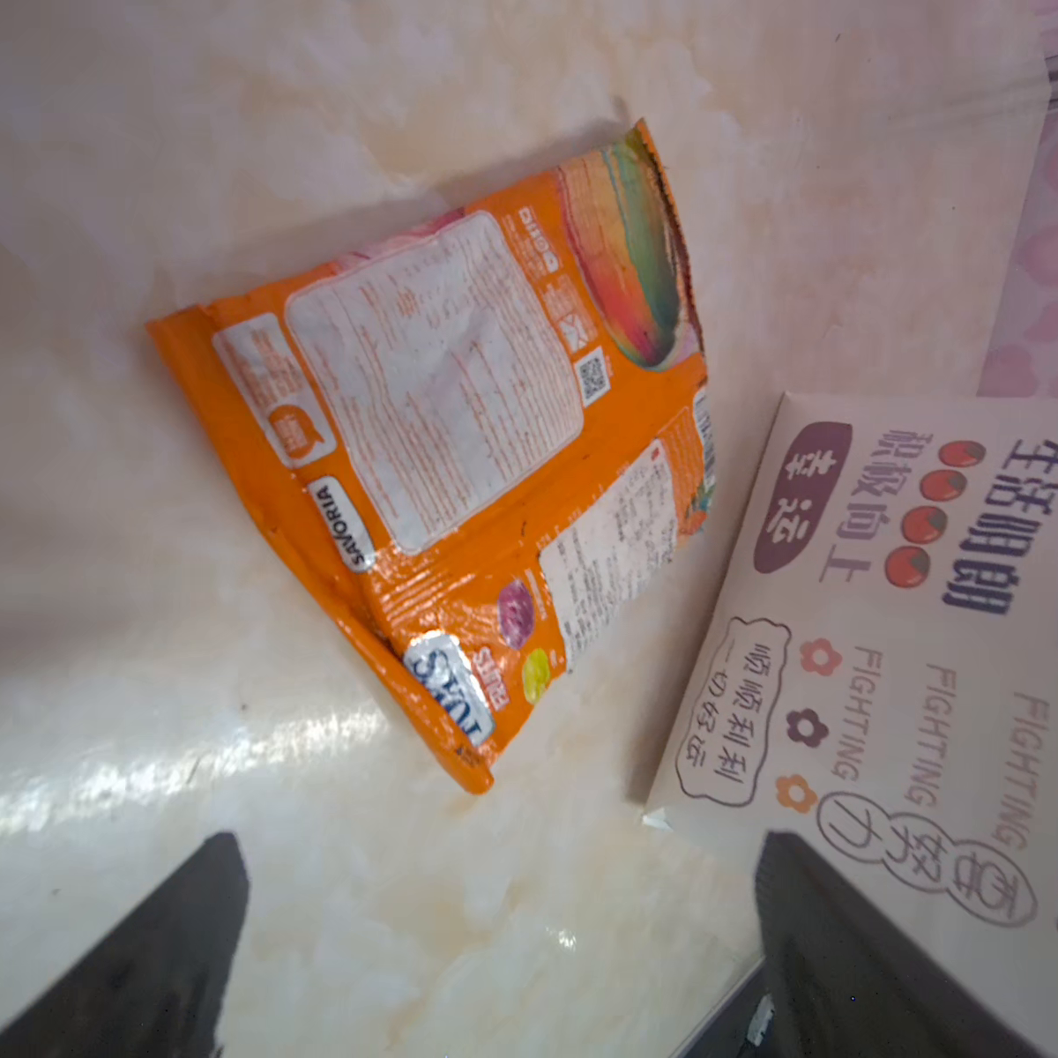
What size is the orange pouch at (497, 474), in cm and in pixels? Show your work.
Physical size ≈ 11.8 cm
Opposite edges: (399, 234), (574, 663)
Size in pixels = √((574 - 399)² + (663 - 234)²) = 463 px
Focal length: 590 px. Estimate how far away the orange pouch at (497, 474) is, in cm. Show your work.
Depth = focal length · physical size / size in pixels = 590 · 11.8 / 463 = 15.0 cm
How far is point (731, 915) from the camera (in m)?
0.40
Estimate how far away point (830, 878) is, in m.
0.08
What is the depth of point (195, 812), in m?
0.14
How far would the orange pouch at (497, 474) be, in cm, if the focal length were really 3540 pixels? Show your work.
Depth = focal length · physical size / size in pixels = 3540 · 11.8 / 463 = 90.2 cm
